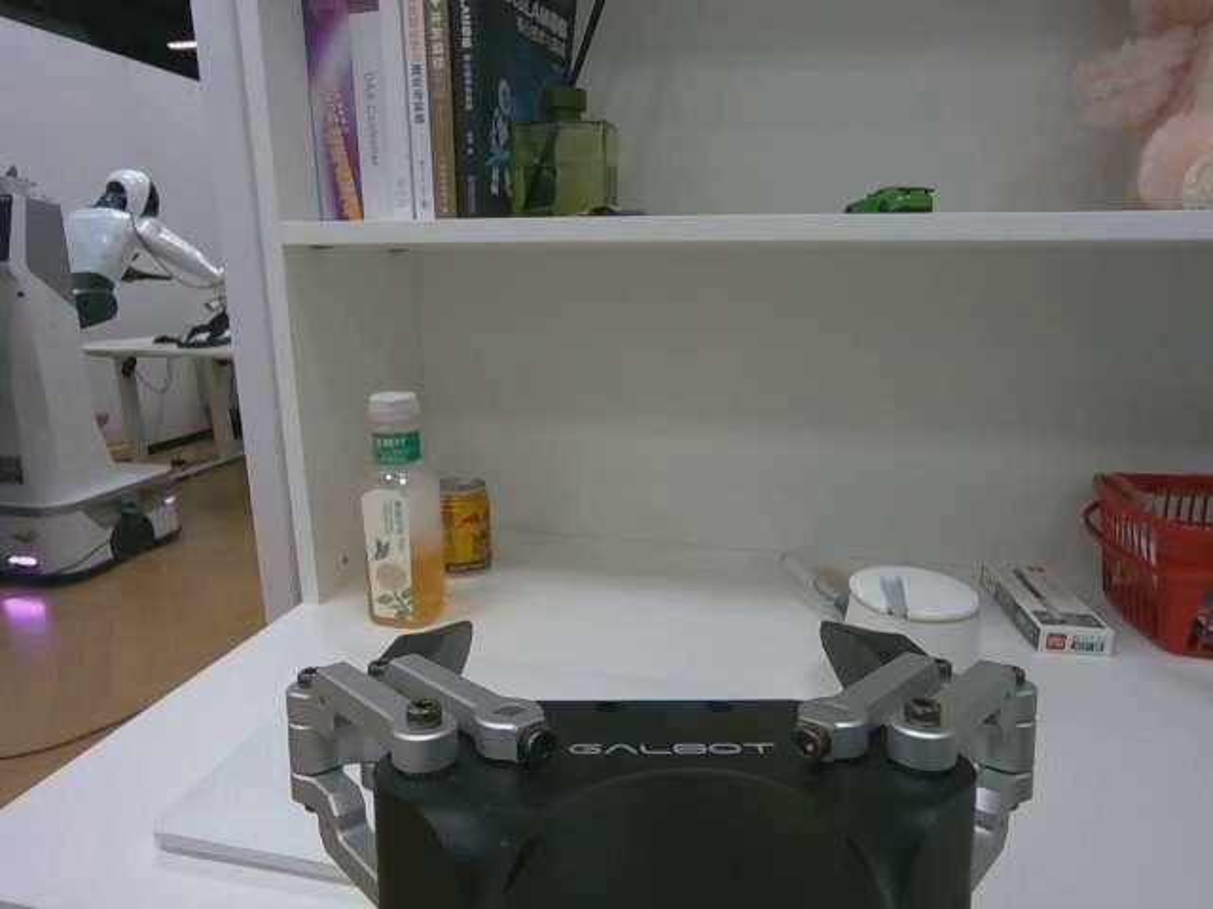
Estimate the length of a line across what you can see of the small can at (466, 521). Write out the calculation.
Physical size ≈ 9.8 cm
Edge pixels: (463, 478), (470, 573)
Size in the image = sqrt((470 - 463)^2 + (573 - 478)^2) = 95 px
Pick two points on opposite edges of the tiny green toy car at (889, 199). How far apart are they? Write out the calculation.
Physical size ≈ 5.3 cm
Edge pixels: (861, 199), (933, 199)
Size in the image = 933 - 861 = 72 px
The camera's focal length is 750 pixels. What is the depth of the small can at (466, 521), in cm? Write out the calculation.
Depth = focal length * physical size / size in the image = 750 * 9.8 / 95 = 77.4 cm
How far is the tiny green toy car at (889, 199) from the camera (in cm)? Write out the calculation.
Depth = focal length * physical size / size in the image = 750 * 5.3 / 72 = 55.2 cm
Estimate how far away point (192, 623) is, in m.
2.272
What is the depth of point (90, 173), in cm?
365.8
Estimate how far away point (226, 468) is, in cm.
392.5
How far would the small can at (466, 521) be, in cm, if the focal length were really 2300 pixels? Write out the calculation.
Depth = focal length * physical size / size in the image = 2300 * 9.8 / 95 = 237.3 cm
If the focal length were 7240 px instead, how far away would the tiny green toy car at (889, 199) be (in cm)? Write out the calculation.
Depth = focal length * physical size / size in the image = 7240 * 5.3 / 72 = 532.9 cm
